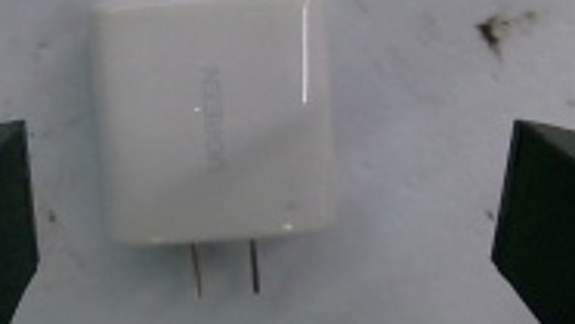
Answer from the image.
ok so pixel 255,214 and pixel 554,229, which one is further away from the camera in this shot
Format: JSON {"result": "pixel 255,214"}
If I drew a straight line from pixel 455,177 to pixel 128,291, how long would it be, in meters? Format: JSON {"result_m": 0.083}
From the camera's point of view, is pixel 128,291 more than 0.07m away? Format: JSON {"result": true}
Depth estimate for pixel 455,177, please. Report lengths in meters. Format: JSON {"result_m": 0.164}
